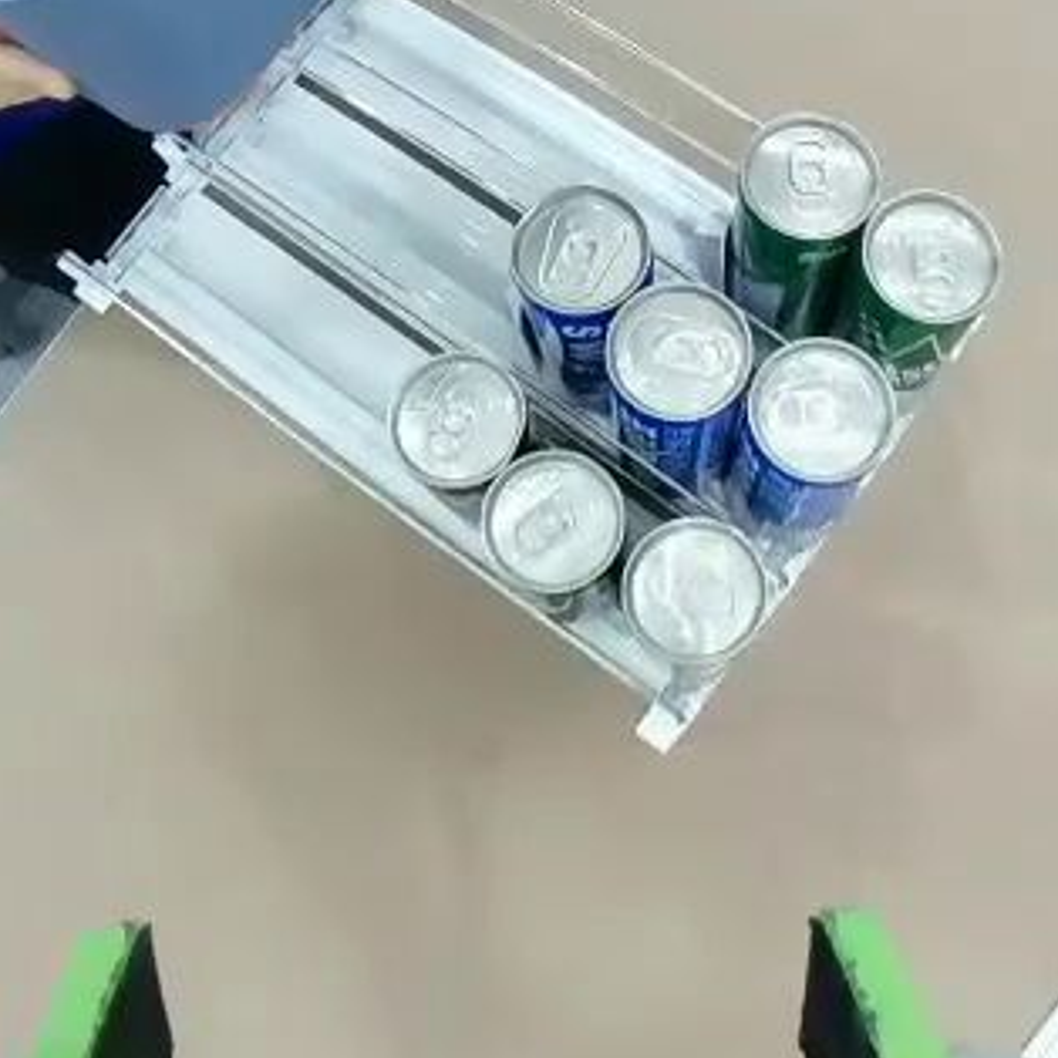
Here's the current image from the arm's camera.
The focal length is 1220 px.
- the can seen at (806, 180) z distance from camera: 0.42 m
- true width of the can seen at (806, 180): 0.04 m
